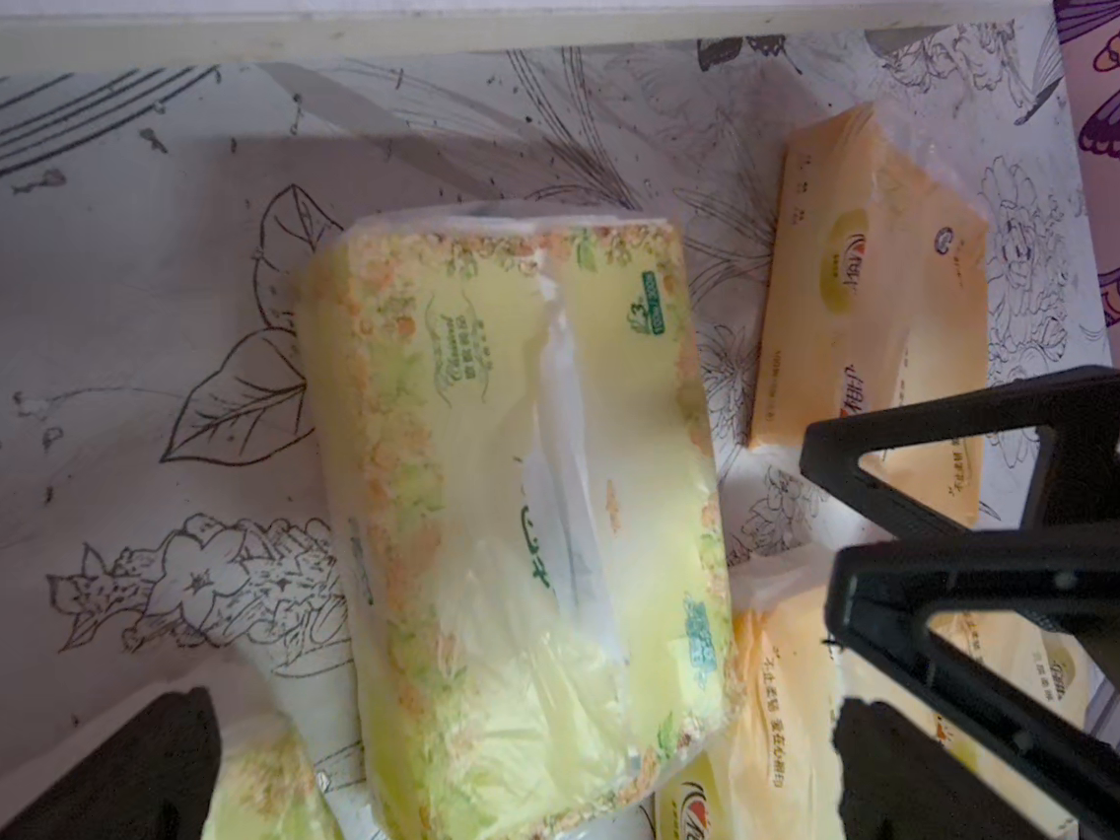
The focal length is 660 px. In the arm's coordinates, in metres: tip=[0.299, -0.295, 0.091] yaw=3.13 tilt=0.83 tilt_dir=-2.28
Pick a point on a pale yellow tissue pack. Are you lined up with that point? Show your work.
Pale yellow tissue pack: at (496, 343)
Where the gripper would land, going straight down: (436, 679)
Gap right in the picture ≈ 0.010 m
Gap up in the picture ≈ 0.057 m
Picture right, in the arm's axes = (cos(yaw), sin(yaw)) = (cos(3.13), sin(3.13)) = (-1.000, 0.012)
Picture up, in the arm's axes = (-sin(yaw), cos(yaw)) = (-0.012, -1.000)
Move = gap right × picture right + gap up × picture up = 0.010 × (-1.000, 0.012) + 0.057 × (-0.012, -1.000) = (-0.011, -0.057) m
Target = tip + move = (0.299, -0.295) + (-0.011, -0.057) = (0.288, -0.352) m
Distance to move = √((-0.011)² + (-0.057)²) = 0.058 m
Lined up (within 0.02 m)? 0.058 ≥ 0.02, so no
